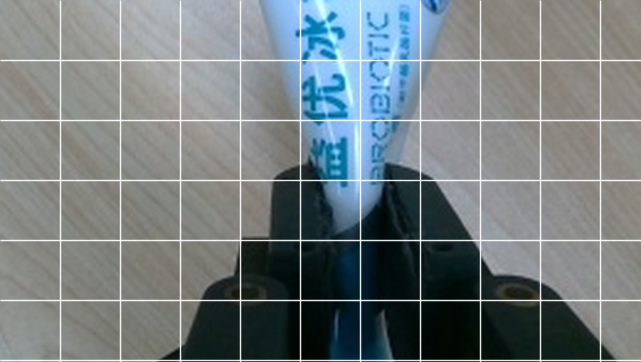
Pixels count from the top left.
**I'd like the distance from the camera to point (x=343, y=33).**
8.4 cm

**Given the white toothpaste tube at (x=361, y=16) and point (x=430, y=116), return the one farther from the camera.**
point (x=430, y=116)

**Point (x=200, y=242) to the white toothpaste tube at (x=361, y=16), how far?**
9.4 cm

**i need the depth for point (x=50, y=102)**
15.5 cm

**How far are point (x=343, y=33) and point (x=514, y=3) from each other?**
10.2 cm

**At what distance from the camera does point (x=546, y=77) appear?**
16.4 cm

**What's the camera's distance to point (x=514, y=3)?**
16.4 cm

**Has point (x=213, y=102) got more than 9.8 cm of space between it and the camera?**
yes

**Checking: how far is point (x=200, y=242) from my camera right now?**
15.6 cm

